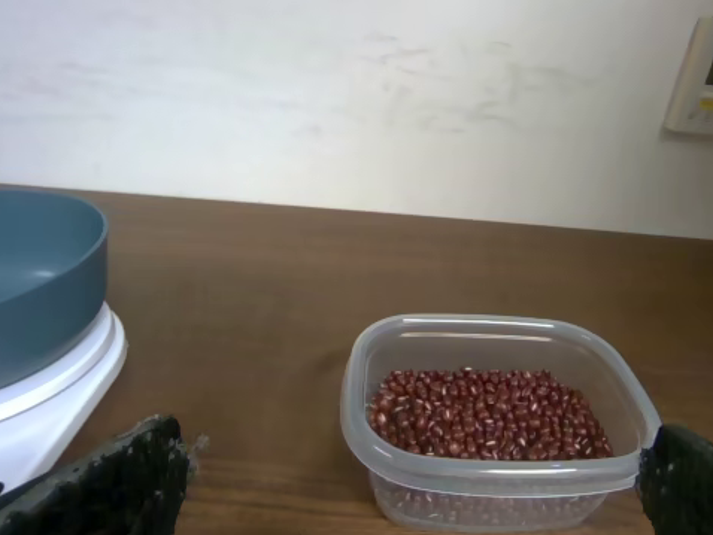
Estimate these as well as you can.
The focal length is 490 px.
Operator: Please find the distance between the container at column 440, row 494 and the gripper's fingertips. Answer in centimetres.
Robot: 15.5
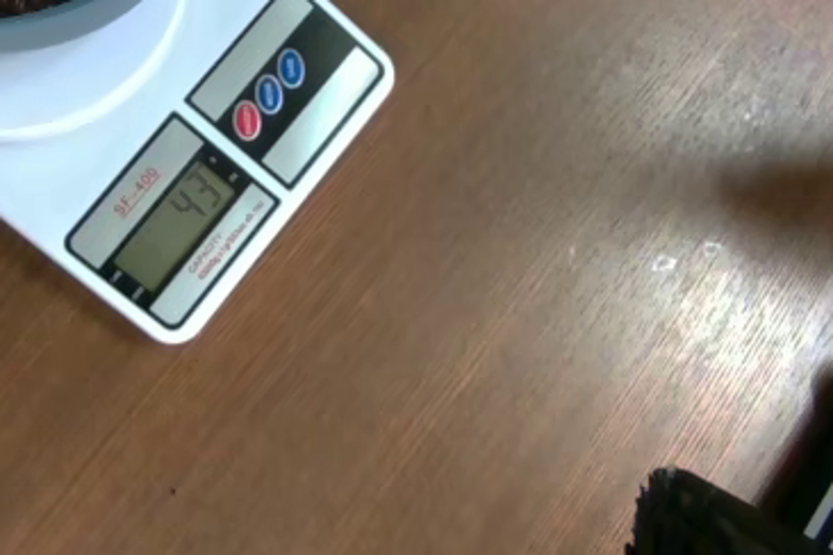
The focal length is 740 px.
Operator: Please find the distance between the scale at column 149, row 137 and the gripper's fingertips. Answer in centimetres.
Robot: 21.7
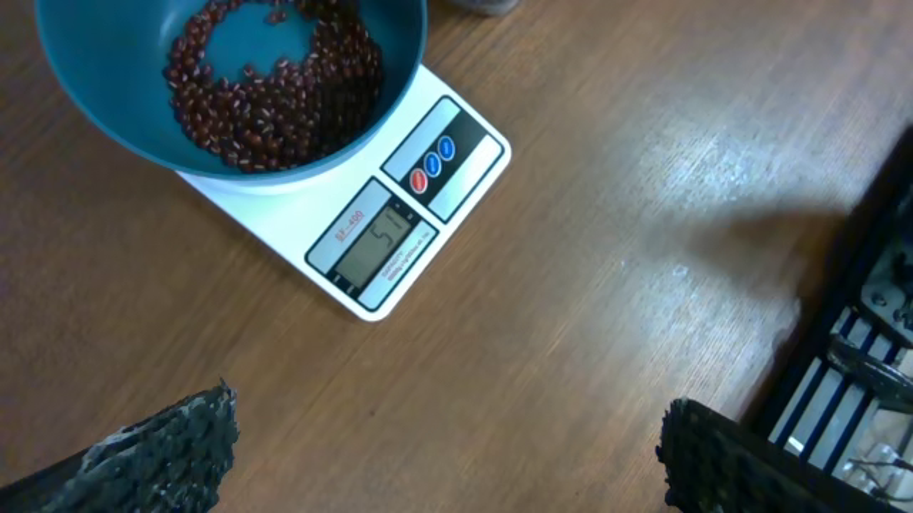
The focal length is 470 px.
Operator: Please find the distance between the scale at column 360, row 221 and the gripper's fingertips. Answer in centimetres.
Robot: 21.0
